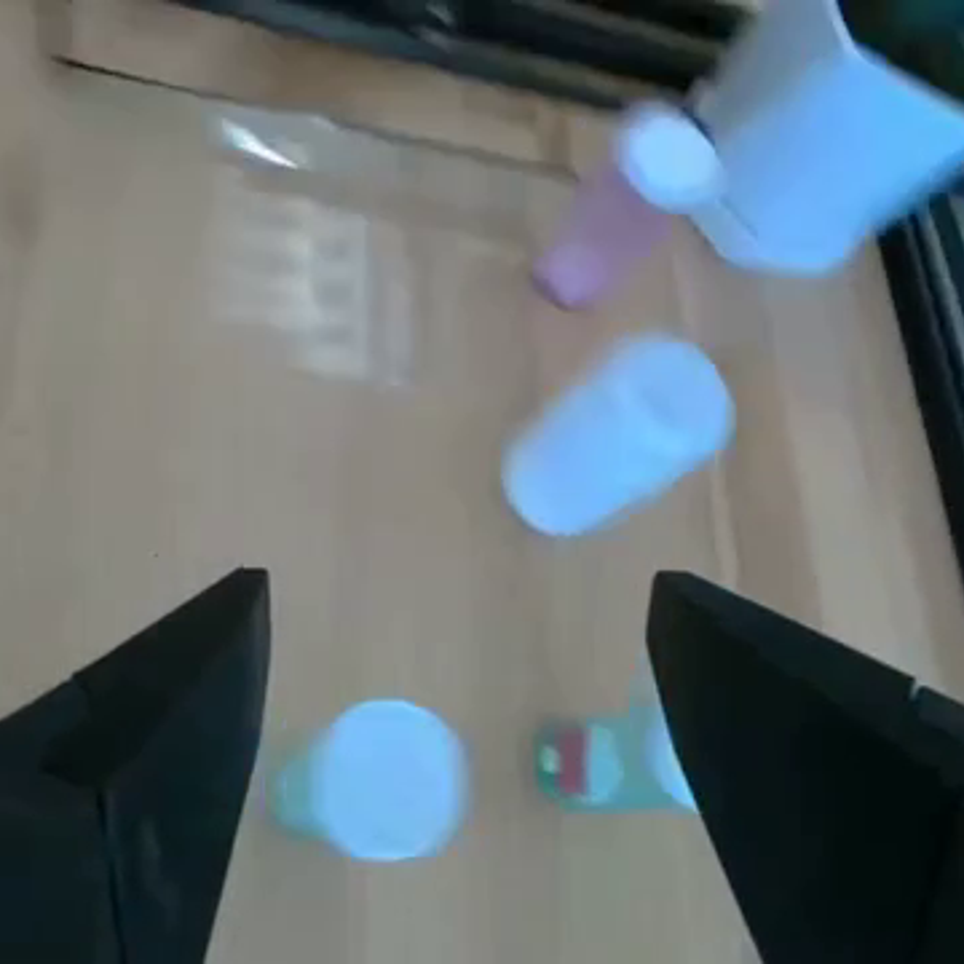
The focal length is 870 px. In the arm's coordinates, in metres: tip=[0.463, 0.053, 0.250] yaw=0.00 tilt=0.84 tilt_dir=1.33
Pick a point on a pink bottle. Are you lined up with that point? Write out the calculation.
Pink bottle: pixel (614, 220)
Where the gripper would land if lowered straight down: (358, 705)
Offset right in the image ≈ 0.073 m
Offset up in the image ≈ 0.137 m
Image right, in the arm's axes = (cos(yaw), sin(yaw)) = (cos(0.00), sin(0.00)) = (1.000, 0.000)
Image up, in the arm's axes = (-sin(yaw), cos(yaw)) = (0.000, 1.000)
Move = offset right × image right + offset up × image up = 0.073 × (1.000, 0.000) + 0.137 × (0.000, 1.000) = (0.073, 0.137) m
Target = tip + move = (0.463, 0.053) + (0.073, 0.137) = (0.536, 0.190) m
Length of the move = √(0.073² + 0.137²) = 0.155 m
Lined up (within 0.02 m)? 0.155 ≥ 0.02, so no
